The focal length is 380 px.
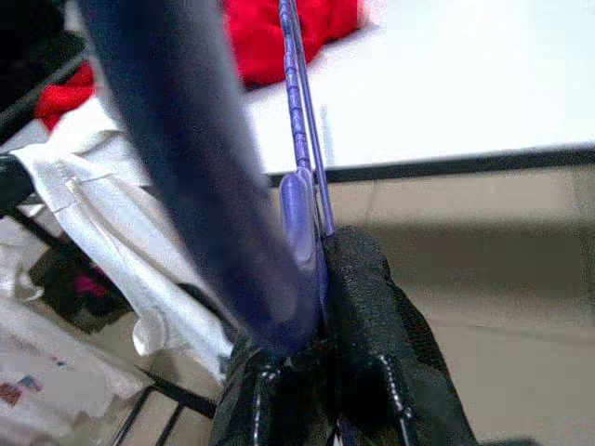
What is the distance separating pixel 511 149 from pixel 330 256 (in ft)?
0.765

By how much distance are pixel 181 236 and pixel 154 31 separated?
28mm

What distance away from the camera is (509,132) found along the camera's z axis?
269 millimetres

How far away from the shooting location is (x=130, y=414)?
0.930 metres

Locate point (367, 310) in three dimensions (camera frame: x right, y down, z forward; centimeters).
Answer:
(1.2, 1.5, 6.4)

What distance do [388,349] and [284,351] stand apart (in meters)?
0.017

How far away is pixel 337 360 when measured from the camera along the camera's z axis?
2.52 inches

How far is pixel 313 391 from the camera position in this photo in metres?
0.062

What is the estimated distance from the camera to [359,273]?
0.070 meters

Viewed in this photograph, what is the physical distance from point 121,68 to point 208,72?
0.038 ft

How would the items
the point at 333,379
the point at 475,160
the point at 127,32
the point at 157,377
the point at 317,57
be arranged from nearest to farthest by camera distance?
the point at 127,32, the point at 333,379, the point at 475,160, the point at 317,57, the point at 157,377

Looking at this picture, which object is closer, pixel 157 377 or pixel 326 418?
pixel 326 418

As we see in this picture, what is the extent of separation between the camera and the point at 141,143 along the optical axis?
50 millimetres

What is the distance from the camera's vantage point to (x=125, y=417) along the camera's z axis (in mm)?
933

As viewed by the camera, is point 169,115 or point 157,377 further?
point 157,377

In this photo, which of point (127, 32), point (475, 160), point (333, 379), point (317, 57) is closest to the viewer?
point (127, 32)

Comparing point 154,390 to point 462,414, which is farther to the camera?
point 154,390

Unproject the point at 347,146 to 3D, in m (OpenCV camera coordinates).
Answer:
(0.038, -0.056, 0.291)

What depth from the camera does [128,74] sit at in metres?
0.046

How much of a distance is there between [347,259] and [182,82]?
0.144 feet

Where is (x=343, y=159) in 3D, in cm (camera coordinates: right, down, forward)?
(3.4, -4.5, 28.0)

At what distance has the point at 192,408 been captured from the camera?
2.888 ft
